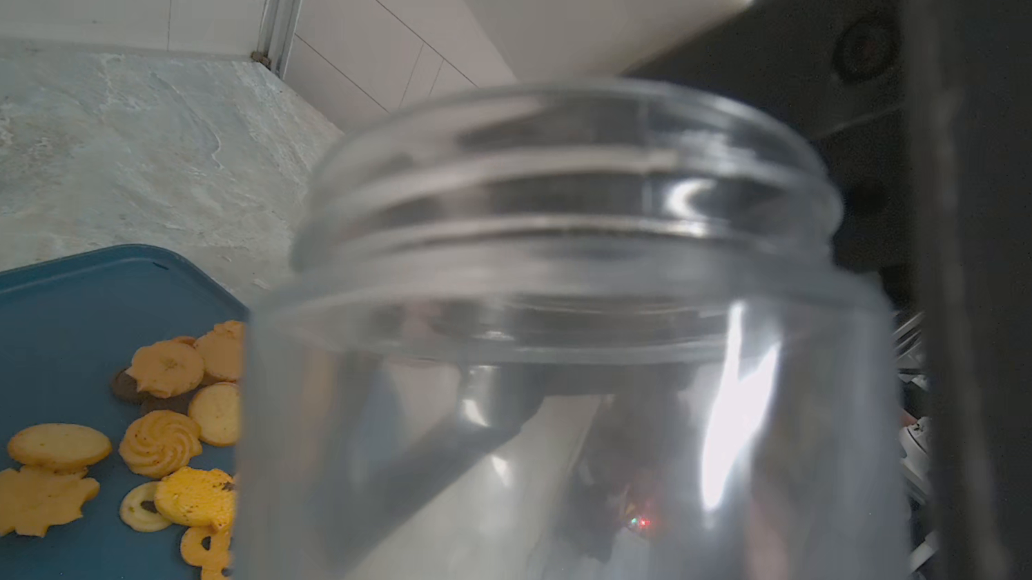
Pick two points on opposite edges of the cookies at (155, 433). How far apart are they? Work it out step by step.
Actual span ~ 3.9 cm
Edge pixels: (146, 414), (174, 470)
Span in pixels = sqrt((174 - 146)**2 + (470 - 414)**2) = 63 px
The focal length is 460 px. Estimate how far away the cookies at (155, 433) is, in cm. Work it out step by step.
Depth = focal length * actual span / span in pixels = 460 * 3.9 / 63 = 28.5 cm
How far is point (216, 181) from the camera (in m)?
0.497
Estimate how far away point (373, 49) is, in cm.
70.7
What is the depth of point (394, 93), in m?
0.727
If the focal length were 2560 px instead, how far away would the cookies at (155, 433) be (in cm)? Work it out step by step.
Depth = focal length * actual span / span in pixels = 2560 * 3.9 / 63 = 158.5 cm
